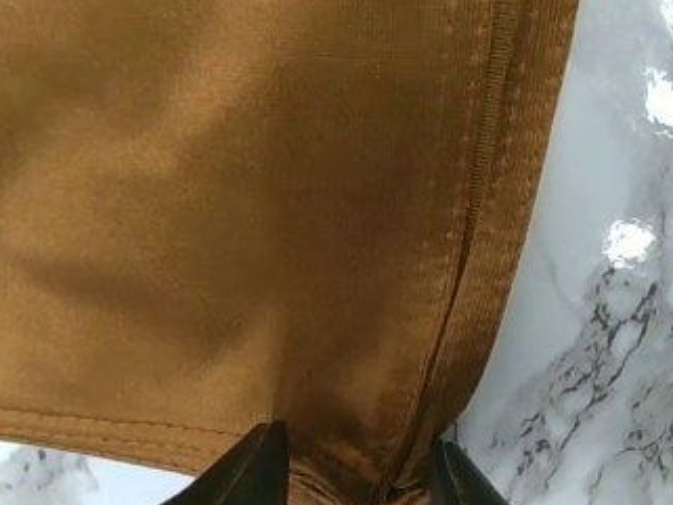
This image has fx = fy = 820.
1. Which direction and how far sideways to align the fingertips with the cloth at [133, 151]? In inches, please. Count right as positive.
-1.3
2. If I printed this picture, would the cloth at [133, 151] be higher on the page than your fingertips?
yes
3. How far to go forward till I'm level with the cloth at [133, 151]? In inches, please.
1.1
